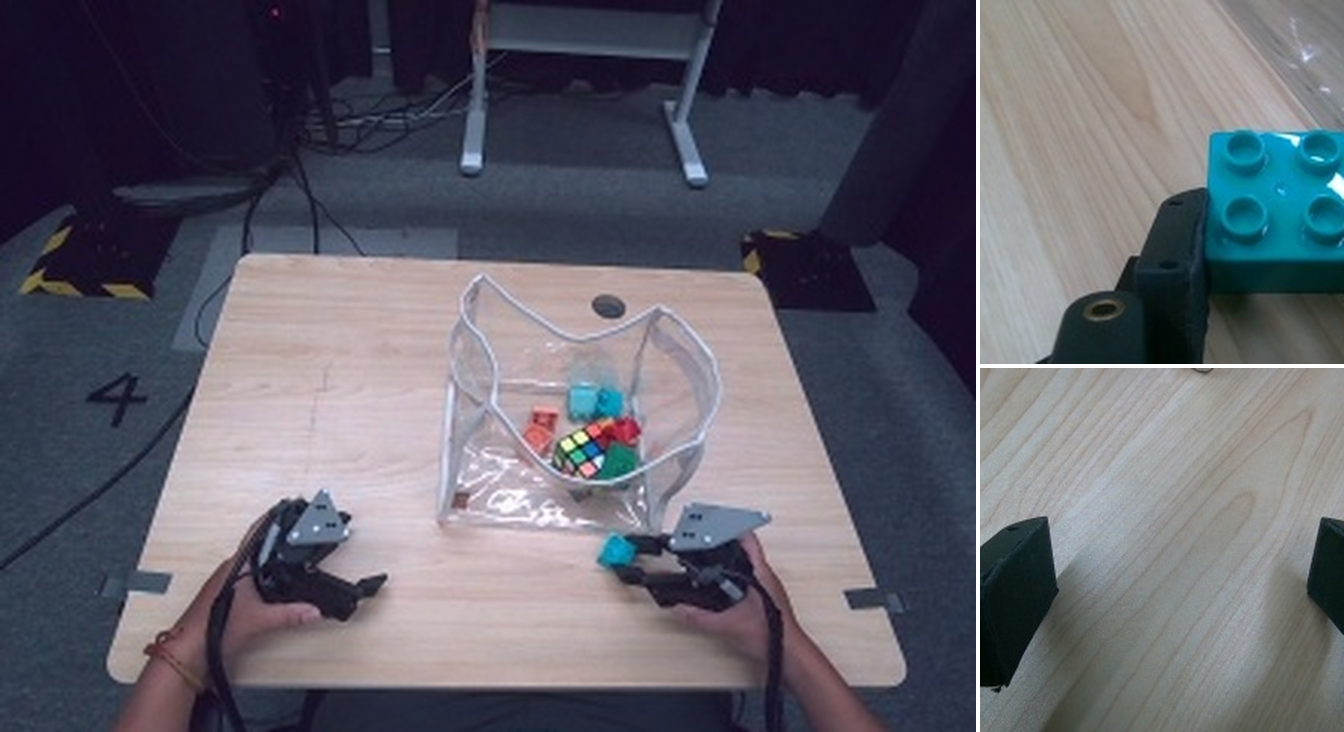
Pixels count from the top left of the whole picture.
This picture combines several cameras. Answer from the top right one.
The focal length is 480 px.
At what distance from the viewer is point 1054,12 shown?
172 millimetres

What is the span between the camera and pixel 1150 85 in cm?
14.7

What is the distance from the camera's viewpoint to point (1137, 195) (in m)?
0.12

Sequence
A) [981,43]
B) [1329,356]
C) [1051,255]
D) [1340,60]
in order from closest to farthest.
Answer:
[1329,356] → [1051,255] → [1340,60] → [981,43]

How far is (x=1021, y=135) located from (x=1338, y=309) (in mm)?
97

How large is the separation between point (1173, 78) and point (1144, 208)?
45 millimetres

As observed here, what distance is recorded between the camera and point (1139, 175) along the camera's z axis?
5.07 inches

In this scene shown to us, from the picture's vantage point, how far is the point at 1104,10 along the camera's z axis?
0.556 feet

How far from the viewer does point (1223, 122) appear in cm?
13.5

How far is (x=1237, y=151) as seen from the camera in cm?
9.1

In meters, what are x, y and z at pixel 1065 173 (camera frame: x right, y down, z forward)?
(-0.025, -0.002, 0.133)

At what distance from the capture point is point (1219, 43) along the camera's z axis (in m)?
0.15

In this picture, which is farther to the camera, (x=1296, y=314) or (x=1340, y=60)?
(x=1340, y=60)

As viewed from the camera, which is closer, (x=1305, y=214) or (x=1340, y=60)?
(x=1305, y=214)

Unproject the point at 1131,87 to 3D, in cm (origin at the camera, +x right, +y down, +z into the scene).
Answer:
(-0.9, -2.8, 14.7)

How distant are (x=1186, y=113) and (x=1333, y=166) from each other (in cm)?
6.2

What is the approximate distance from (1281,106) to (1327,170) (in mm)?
55
